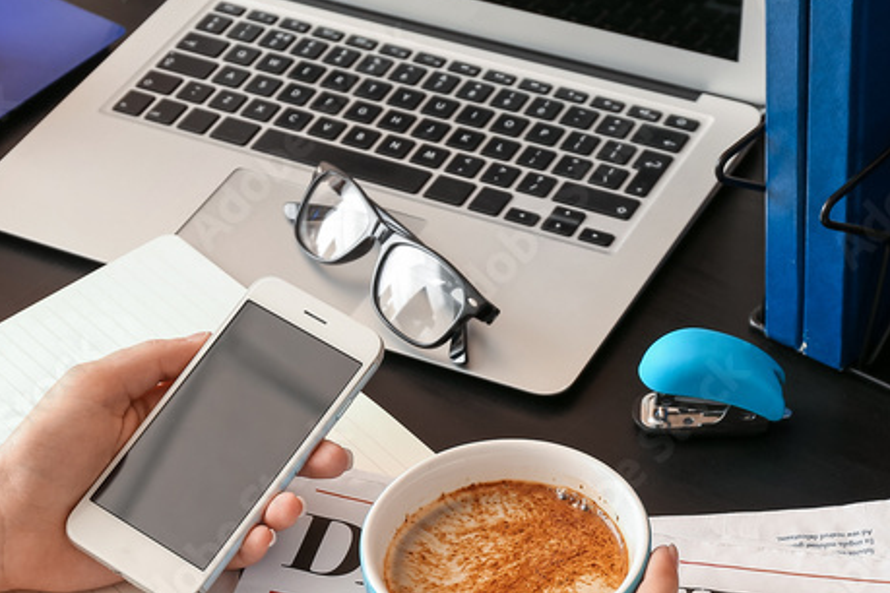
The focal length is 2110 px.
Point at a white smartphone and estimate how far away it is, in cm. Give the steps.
Pixel: (225, 442)
Edge pixels: (117, 570), (334, 311)
Span in the image = √((334 - 117)² + (570 - 311)²) = 338 px
Actual span ≈ 13.4 cm
Depth = focal length × actual span / span in the image = 2110 × 13.4 / 338 = 83.7 cm
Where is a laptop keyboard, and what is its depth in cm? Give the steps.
Pixel: (415, 119)
Edge pixels: (154, 66), (660, 177)
Span in the image = √((660 - 154)² + (177 - 66)²) = 518 px
Actual span ≈ 24.8 cm
Depth = focal length × actual span / span in the image = 2110 × 24.8 / 518 = 101.0 cm
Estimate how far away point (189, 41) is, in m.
1.073
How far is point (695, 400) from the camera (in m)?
0.871
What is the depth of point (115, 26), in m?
1.094
